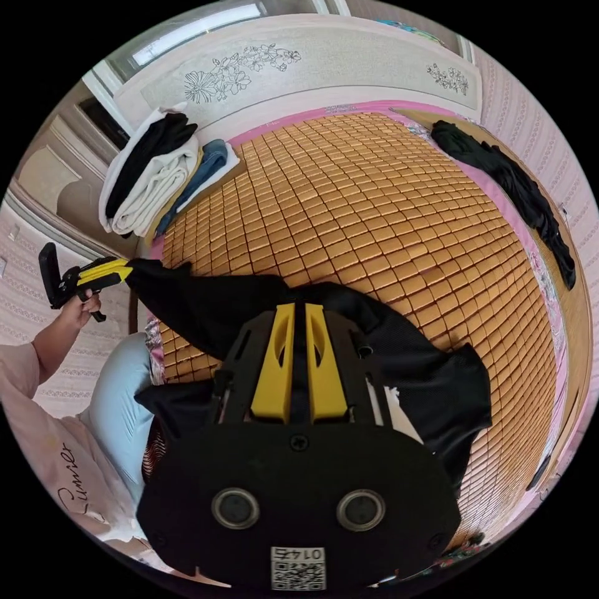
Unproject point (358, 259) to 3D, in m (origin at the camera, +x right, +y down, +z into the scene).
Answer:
(0.082, -0.064, 0.236)

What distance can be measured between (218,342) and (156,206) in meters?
0.378

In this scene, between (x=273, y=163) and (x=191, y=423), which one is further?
(x=273, y=163)

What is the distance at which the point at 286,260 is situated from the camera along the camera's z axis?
0.846 ft

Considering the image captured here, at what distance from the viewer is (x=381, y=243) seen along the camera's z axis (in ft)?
0.771

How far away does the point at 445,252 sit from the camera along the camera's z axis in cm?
21.1

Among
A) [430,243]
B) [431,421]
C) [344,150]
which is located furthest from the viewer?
[344,150]

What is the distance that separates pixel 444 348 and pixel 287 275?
244 millimetres

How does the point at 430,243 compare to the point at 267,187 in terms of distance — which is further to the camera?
the point at 267,187

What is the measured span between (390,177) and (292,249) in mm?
260

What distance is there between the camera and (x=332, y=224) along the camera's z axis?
260mm

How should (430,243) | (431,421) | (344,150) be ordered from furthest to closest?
(344,150) → (430,243) → (431,421)

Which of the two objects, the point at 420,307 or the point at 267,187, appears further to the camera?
the point at 267,187

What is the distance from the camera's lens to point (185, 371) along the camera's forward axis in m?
0.244

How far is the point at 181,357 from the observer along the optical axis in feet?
0.830

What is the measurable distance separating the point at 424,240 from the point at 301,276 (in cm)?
20.5

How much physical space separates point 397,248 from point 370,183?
15.7 centimetres

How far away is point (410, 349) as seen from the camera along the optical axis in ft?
0.599

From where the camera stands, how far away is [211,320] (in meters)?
0.248

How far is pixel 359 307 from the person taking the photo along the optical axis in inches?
7.95

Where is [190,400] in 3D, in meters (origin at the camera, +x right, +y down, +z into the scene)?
(-0.180, 0.155, 0.225)

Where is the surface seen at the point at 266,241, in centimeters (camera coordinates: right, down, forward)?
(-5.8, -10.5, 27.6)

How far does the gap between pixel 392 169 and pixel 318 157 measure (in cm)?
17.0
